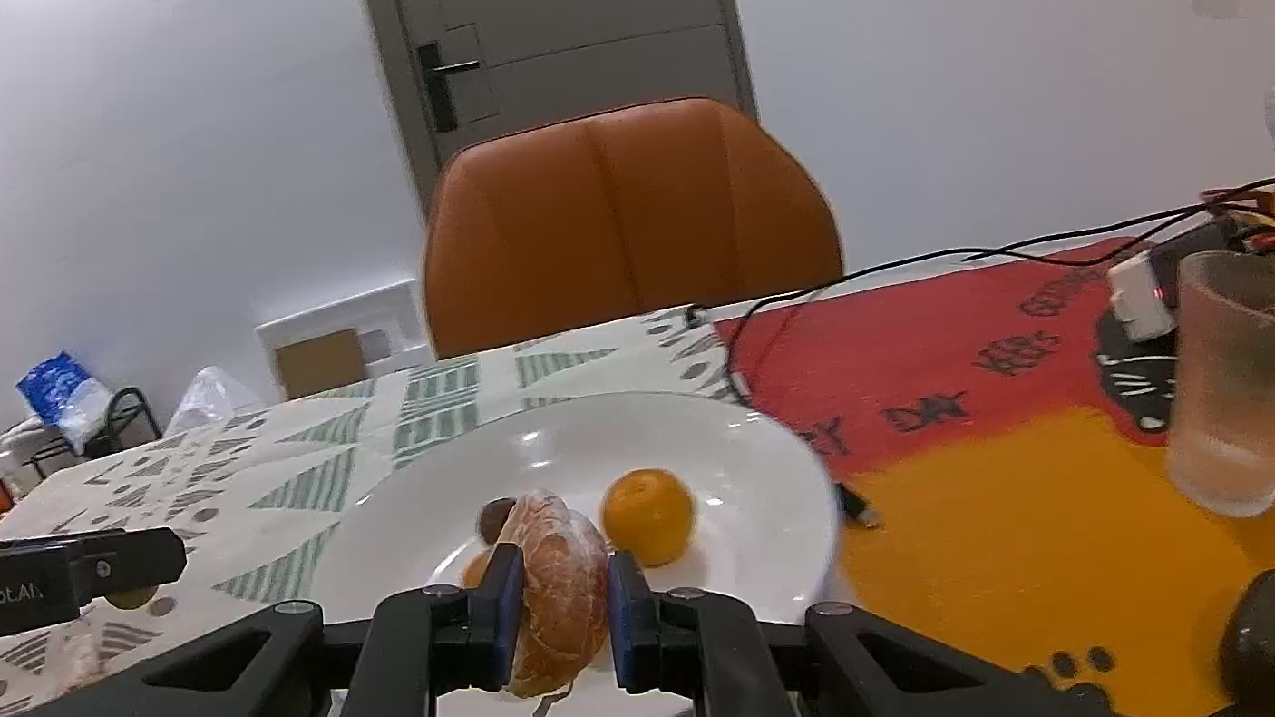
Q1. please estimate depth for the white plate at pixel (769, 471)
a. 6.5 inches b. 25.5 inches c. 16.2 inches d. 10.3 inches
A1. d

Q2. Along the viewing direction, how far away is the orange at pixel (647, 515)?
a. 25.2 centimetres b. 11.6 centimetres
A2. a

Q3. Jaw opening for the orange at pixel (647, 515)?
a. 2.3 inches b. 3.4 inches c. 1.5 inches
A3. c

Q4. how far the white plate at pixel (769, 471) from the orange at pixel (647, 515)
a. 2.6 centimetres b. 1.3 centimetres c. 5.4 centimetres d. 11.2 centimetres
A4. c

